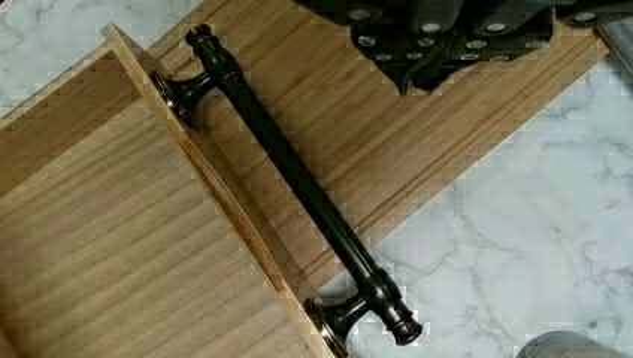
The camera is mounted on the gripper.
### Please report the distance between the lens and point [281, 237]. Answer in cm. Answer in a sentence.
Point [281, 237] sits 42.9 centimetres from the camera.

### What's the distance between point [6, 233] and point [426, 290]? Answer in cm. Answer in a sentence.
Between point [6, 233] and point [426, 290], the distance is 40.6 centimetres.

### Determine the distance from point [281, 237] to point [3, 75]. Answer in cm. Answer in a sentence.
From point [281, 237] to point [3, 75] it is 34.1 centimetres.

